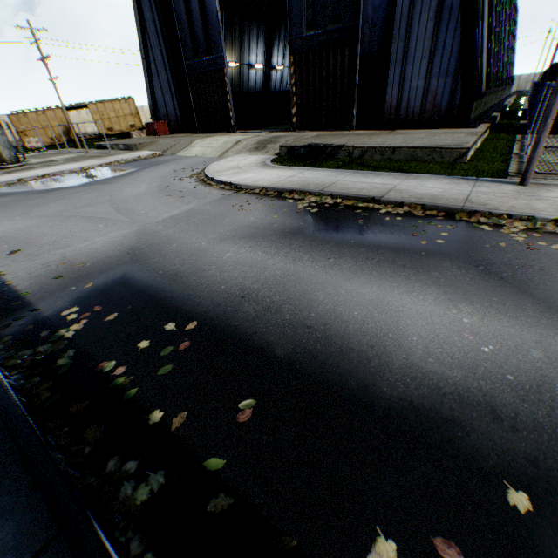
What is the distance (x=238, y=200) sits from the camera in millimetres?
8742

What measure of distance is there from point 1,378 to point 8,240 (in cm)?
624

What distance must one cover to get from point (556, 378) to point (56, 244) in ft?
30.3

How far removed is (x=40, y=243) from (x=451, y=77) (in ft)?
60.4

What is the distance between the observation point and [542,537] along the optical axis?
179 cm

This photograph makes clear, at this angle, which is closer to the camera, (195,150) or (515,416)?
(515,416)

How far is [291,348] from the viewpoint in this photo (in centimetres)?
333

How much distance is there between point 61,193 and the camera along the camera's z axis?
11656 millimetres

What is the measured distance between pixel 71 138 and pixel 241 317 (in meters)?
41.1

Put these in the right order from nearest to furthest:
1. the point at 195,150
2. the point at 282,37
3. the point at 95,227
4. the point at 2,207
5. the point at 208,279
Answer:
the point at 208,279 → the point at 95,227 → the point at 2,207 → the point at 195,150 → the point at 282,37

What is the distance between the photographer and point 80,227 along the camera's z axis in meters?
7.66

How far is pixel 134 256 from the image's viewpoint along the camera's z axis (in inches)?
230

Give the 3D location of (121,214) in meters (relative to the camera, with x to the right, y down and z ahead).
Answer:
(-4.75, -1.93, 8.41)

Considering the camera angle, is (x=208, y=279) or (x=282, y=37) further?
(x=282, y=37)

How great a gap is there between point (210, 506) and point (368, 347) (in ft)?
7.04

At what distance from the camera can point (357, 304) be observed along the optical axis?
12.9 feet

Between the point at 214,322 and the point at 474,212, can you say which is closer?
the point at 214,322

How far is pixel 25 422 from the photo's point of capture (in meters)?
2.54

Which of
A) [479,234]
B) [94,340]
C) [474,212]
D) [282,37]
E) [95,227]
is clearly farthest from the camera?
[282,37]

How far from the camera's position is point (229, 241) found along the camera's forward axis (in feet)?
20.2

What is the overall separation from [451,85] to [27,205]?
1956cm

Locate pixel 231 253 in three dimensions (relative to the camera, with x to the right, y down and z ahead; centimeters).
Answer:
(-96, -52, 563)

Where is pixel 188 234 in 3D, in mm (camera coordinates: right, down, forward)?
(-2163, -1076, 6688)
